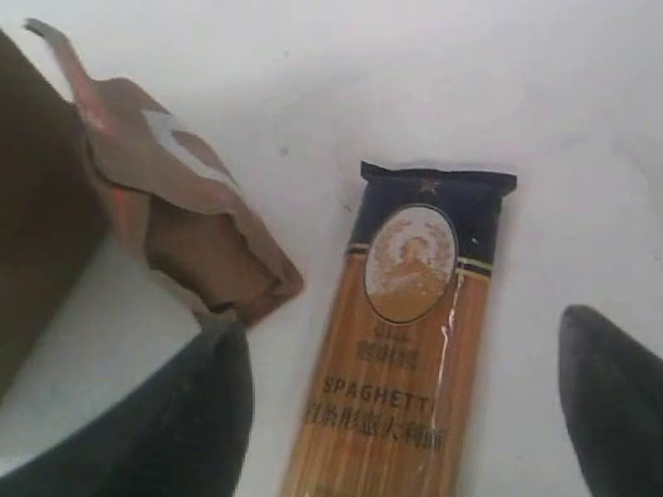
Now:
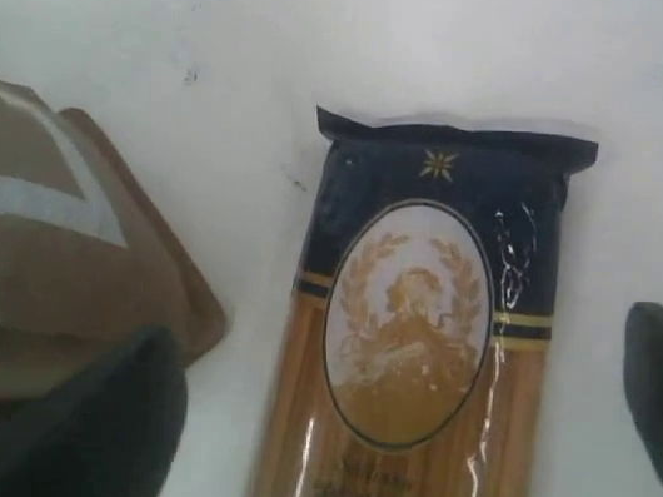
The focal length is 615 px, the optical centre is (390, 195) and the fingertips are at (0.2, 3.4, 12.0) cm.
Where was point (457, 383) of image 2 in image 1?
[437, 290]
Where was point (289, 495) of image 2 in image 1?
[343, 351]
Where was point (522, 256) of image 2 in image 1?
[474, 231]
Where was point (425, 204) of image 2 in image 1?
[422, 206]
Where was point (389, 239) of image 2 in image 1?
[401, 223]
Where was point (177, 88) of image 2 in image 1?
[275, 157]
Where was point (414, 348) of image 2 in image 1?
[414, 275]
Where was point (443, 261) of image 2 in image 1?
[430, 233]
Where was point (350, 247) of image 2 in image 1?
[379, 228]
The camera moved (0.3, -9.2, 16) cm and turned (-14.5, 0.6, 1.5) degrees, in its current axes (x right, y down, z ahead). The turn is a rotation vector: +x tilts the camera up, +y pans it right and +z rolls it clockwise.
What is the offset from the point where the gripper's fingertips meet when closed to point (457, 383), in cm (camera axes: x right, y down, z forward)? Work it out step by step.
Match in image 1: (437, 290)
Lens distortion: small
Corrected for the turn = (437, 290) rotated by (14.5, -0.6, -1.5) degrees = (431, 132)
Parallax in y = 132 − 383 = -251 px
Pixels from centre = 132 − 195 = -63 px
Depth = (focal length × move down − pixels from centre × move ahead) / parallax = (615 × (-9.2) − (-63) × 16) / (-251) = (-5658 − (-1008)) / (-251) = -4650 / (-251) = 18.5 cm
Right of the camera = (x − centre x) × depth / focal length = (457 − 390) × 18.5 / 615 = 2.0 cm
Down from the camera = (y − centre y) × depth / focal length = (383 − 195) × 18.5 / 615 = 5.7 cm
From the fingertips = (right, down, depth) − fingertips = (2.0, 5.7, 18.5) − (0.2, 3.4, 12.0) = (1.8, 2.3, 6.5) cm
If I closed now, would that point be between the fingertips? no
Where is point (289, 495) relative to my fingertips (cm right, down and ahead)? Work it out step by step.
Match in image 1: (343, 351)
Lens distortion: small
Corrected for the turn = (343, 351) rotated by (14.5, -0.6, -1.5) degrees = (340, 193)
Parallax in y = 193 − 495 = -302 px
Pixels from centre = 193 − 195 = -2 px
Depth = (focal length × move down − pixels from centre × move ahead) / parallax = (615 × (-9.2) − (-2) × 16) / (-302) = (-5658 − (-32)) / (-302) = -5626 / (-302) = 18.6 cm
Right of the camera = (x − centre x) × depth / focal length = (289 − 390) × 18.6 / 615 = -3.1 cm
Down from the camera = (y − centre y) × depth / focal length = (495 − 195) × 18.6 / 615 = 9.1 cm
From the fingertips = (right, down, depth) − fingertips = (-3.1, 9.1, 18.6) − (0.2, 3.4, 12.0) = (-3.3, 5.7, 6.6) cm
If I closed now, would that point be between the fingertips? no
